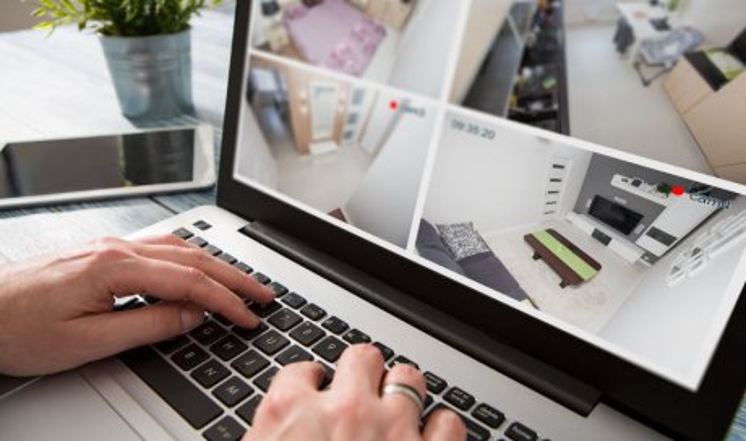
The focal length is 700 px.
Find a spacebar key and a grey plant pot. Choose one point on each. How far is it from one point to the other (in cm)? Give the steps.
Spacebar key: pixel (172, 386), depth ≈ 46.0 cm
Grey plant pot: pixel (151, 75), depth ≈ 81.9 cm
Difference in the image plane ≈ 30.6 cm
Depth difference = 81.9 − 46.0 = 35.9 cm
Straight-line distance = √(difference in the image plane² + depth difference²) = √(30.6² + 35.9²) = 47.2 cm
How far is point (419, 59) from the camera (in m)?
0.54
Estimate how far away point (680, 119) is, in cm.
46.7
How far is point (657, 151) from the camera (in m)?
0.45
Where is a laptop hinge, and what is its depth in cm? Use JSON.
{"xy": [435, 323], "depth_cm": 50.6}
